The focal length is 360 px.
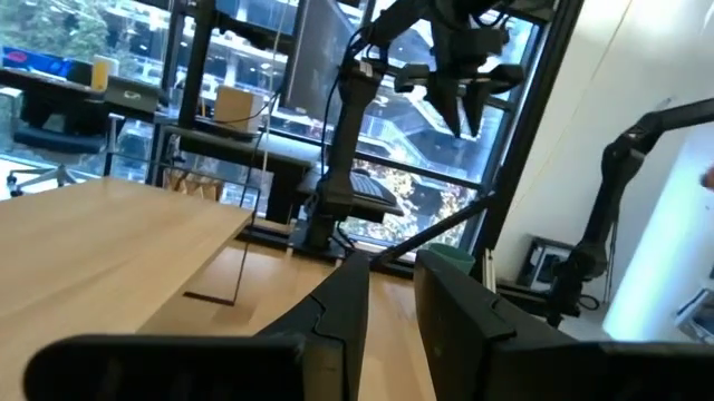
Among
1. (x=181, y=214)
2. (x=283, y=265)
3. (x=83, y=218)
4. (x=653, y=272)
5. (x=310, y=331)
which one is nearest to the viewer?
(x=310, y=331)

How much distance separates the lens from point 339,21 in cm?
116.6

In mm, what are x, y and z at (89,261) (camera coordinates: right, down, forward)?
(-202, 43, 267)

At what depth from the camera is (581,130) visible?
2530mm

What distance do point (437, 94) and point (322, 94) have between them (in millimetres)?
725

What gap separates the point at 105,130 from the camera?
7.774 feet

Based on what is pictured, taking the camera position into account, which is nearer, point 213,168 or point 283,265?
point 283,265

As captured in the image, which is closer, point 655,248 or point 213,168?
point 213,168

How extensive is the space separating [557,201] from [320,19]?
7.678 ft

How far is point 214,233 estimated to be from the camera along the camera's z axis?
1.249ft

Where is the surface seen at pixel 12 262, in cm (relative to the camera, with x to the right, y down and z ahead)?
(-23.5, 3.9, 24.2)

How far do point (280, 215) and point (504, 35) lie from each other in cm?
79.3

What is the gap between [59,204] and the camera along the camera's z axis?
34.7 cm

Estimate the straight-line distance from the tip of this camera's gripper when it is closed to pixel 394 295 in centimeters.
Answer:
62.2

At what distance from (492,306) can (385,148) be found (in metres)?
3.277

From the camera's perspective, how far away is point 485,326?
6.1cm

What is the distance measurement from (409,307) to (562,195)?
2444 millimetres

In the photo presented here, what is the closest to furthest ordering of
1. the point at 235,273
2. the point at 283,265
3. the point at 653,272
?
the point at 235,273 < the point at 283,265 < the point at 653,272

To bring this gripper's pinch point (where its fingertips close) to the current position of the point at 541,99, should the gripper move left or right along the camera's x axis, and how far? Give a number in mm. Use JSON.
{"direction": "right", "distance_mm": 329}

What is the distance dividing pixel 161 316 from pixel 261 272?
16.03 inches

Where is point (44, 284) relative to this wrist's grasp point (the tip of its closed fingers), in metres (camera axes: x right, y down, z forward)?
(-0.213, 0.033, 0.120)

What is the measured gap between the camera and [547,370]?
4.2 centimetres

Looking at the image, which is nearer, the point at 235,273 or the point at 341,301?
the point at 341,301

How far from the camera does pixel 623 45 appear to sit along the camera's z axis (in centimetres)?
240.0

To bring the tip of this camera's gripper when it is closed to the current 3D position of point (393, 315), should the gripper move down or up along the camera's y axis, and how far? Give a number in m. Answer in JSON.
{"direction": "down", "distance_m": 0.174}

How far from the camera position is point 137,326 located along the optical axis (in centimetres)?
21.8

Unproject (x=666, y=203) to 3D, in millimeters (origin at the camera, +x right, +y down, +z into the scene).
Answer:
(2100, -7, 2450)
